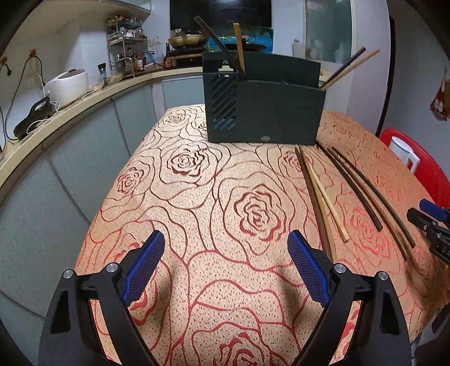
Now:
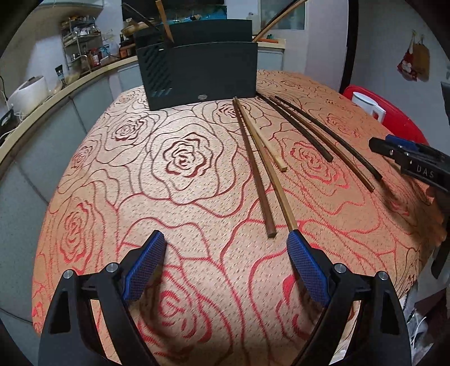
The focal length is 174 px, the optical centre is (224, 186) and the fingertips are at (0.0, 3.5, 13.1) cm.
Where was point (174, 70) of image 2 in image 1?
[241, 104]
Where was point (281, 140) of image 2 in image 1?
[343, 206]
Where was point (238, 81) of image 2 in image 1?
[302, 128]
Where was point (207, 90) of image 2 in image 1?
[271, 132]
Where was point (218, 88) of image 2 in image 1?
[281, 132]
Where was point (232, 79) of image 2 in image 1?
[297, 125]
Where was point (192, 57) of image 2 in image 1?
[262, 96]
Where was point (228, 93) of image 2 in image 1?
[289, 138]
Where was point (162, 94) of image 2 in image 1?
[224, 128]
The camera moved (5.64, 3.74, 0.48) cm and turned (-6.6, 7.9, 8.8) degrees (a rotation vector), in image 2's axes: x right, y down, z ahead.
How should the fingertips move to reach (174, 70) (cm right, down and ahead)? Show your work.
Match in image 1: (241, 104)
Lens distortion: too large to triangulate
Depth ≈ 23.5 cm
Right of the camera ≈ -8.5 cm
Down from the camera ≈ -19.6 cm
From the fingertips = (right, down, depth) - fingertips = (-8.5, -19.6, 23.5) - (0.0, 3.5, 13.1) = (-8.5, -23.1, 10.4) cm
Would the fingertips close on that exact spot? no
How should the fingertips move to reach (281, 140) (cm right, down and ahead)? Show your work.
Match in image 1: (343, 206)
Lens distortion: too large to triangulate
Depth ≈ 20.0 cm
Right of the camera ≈ 7.0 cm
Down from the camera ≈ -5.7 cm
From the fingertips = (right, down, depth) - fingertips = (7.0, -5.7, 20.0) - (0.0, 3.5, 13.1) = (7.0, -9.2, 6.9) cm
Would the fingertips close on that exact spot? no
